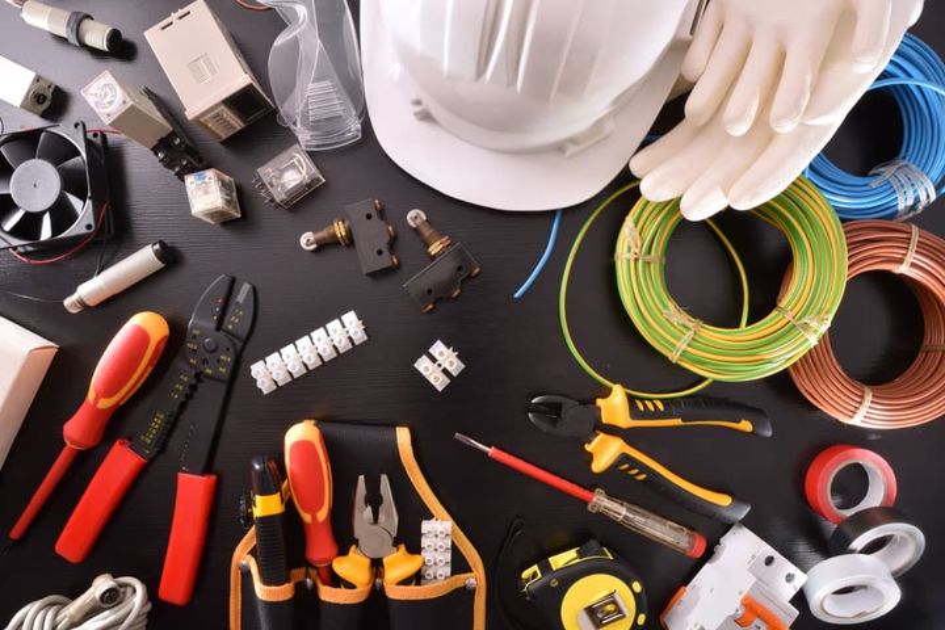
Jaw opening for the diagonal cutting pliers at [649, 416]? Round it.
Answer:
2 inches.
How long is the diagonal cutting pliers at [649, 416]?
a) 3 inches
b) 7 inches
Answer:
b
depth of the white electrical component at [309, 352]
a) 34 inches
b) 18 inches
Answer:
b
